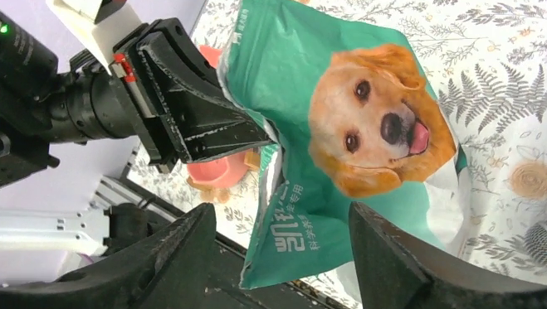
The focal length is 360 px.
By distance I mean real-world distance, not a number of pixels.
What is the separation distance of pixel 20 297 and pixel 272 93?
19.7 centimetres

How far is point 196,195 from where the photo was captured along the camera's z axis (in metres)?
0.694

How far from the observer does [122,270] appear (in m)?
0.078

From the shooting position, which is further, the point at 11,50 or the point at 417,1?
the point at 417,1

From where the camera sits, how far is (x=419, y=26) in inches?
21.67

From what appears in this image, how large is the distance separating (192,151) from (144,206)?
0.530 metres

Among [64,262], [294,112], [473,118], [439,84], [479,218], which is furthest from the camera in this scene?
[64,262]

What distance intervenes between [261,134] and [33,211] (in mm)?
409

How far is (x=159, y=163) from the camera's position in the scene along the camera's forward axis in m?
0.271

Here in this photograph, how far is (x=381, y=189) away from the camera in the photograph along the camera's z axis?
0.794ft

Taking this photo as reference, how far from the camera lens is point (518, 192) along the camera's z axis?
1.354 feet

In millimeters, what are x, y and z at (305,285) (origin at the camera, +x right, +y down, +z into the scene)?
(47, 193, 522)

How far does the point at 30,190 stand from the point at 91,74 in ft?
2.153

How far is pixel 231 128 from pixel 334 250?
124mm

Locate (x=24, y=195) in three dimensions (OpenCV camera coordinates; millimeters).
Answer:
(-533, 89, 773)

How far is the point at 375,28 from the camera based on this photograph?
261mm

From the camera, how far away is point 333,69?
23.8cm

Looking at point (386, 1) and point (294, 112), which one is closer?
point (294, 112)

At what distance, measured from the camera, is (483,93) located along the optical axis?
1.541 ft

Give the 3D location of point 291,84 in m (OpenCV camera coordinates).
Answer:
(0.012, -0.045, 0.233)

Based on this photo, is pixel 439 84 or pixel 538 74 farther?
pixel 439 84

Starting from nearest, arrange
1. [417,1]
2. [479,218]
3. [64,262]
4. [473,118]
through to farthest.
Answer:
[479,218]
[473,118]
[417,1]
[64,262]

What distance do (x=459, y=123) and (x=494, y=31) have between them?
0.139m
